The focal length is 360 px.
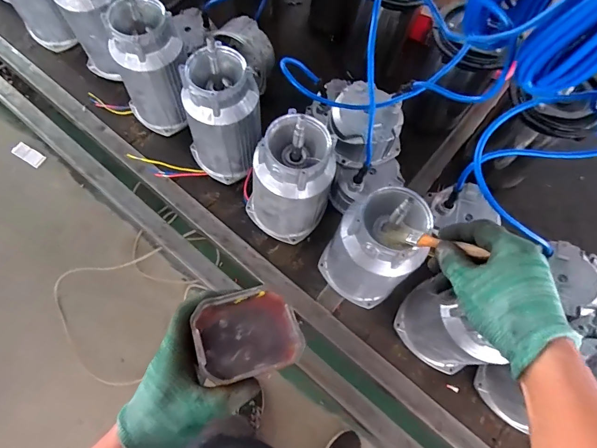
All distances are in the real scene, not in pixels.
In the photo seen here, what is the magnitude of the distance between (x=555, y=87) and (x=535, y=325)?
0.883 feet

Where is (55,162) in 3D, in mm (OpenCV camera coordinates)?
(-1105, -277, 1593)

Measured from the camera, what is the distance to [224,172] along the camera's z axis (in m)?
0.677

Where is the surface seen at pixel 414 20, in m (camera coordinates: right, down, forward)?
(0.218, -0.386, 0.704)

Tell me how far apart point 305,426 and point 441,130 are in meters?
1.090

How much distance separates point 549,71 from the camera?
39.5cm

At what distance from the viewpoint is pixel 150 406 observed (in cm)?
31.3

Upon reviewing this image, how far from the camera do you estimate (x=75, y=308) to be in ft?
4.669

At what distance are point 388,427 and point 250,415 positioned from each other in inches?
31.74

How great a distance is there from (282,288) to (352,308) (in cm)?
12.5

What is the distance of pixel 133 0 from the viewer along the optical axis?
0.532m

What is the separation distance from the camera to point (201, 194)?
690mm

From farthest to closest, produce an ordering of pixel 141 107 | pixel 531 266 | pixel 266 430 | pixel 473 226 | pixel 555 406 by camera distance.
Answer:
pixel 266 430, pixel 141 107, pixel 473 226, pixel 531 266, pixel 555 406

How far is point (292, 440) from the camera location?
1.287 meters

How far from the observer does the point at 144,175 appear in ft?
2.263

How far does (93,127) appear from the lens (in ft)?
2.396

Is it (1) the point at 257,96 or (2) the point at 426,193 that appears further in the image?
(2) the point at 426,193

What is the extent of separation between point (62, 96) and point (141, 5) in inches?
14.06

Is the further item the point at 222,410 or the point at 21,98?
the point at 21,98

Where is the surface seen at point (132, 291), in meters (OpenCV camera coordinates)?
(-0.669, 0.270, 1.428)

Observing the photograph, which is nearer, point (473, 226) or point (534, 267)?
point (534, 267)

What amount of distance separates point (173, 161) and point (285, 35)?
1.447ft

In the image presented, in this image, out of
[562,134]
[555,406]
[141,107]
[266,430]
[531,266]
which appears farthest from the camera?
[266,430]
